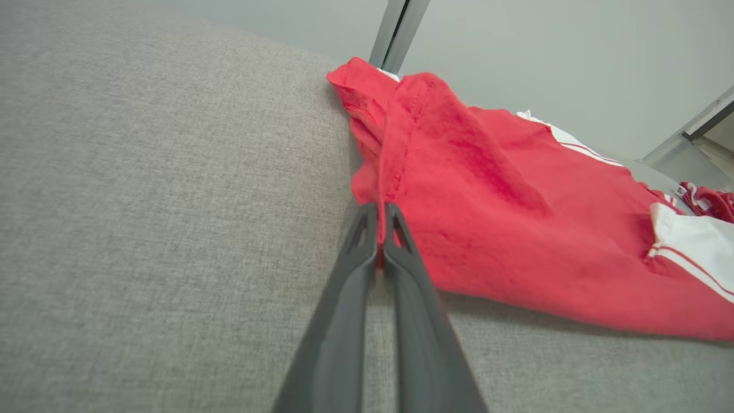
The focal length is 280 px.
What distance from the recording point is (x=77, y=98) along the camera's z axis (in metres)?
0.15

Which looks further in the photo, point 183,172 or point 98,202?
point 183,172

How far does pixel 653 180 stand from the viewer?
0.43 meters

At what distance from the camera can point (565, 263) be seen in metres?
0.16

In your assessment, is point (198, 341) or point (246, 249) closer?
point (198, 341)

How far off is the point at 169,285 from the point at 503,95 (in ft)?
2.66

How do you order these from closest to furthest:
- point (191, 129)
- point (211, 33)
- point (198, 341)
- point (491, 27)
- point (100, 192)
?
point (198, 341) → point (100, 192) → point (191, 129) → point (211, 33) → point (491, 27)

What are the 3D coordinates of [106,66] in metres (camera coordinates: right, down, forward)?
(-0.174, -0.088, 0.178)

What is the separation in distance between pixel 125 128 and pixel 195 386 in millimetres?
140

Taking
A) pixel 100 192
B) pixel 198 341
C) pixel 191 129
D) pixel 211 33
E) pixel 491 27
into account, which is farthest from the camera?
pixel 491 27

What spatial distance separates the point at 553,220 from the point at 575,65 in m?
0.71

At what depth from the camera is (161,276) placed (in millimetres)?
111

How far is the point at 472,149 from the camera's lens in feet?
0.56

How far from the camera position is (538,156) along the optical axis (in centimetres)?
28.1

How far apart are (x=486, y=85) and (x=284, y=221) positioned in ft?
2.35

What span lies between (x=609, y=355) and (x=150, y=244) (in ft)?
0.83

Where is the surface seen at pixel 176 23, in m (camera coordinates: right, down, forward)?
(-0.176, -0.161, 0.250)

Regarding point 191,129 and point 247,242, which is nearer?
point 247,242

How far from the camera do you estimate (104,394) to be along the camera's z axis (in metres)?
0.09

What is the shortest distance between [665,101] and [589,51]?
363mm

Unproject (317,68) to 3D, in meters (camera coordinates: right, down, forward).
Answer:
(-0.048, -0.126, 0.272)

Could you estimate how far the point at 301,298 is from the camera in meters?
0.12

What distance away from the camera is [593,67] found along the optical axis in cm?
68.0
